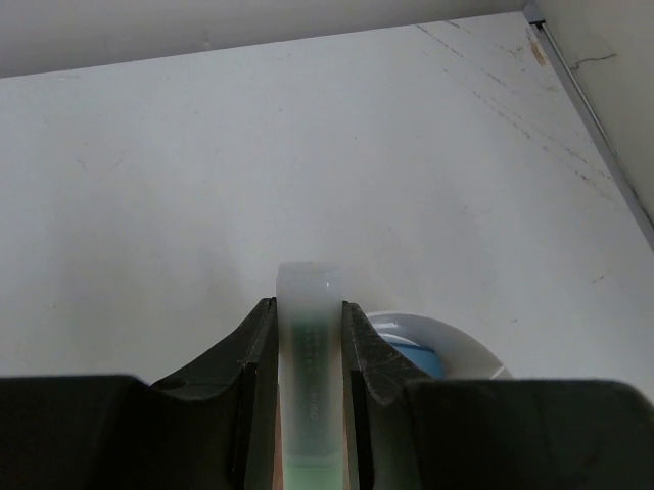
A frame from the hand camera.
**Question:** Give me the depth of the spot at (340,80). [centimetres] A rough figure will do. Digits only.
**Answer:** 37

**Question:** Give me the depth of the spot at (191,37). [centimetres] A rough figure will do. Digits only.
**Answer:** 37

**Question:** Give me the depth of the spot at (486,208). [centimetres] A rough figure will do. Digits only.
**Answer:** 35

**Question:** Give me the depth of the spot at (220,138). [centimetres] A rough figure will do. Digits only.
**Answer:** 34

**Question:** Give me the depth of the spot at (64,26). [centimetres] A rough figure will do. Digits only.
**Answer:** 33

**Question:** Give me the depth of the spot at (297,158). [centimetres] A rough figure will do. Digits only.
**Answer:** 34

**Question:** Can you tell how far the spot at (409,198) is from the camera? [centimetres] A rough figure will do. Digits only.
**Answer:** 35

